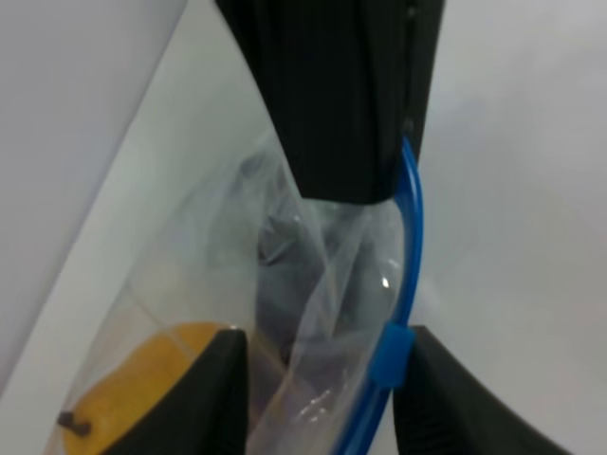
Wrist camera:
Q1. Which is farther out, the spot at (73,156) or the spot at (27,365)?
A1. The spot at (73,156)

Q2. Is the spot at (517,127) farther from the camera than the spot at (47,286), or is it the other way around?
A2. The spot at (47,286)

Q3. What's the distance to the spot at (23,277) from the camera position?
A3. Roughly 15.0 inches

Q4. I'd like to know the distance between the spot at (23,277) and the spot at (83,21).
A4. Roughly 7.3 inches

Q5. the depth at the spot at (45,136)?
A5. Roughly 15.6 inches

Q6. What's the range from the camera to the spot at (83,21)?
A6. Roughly 16.4 inches

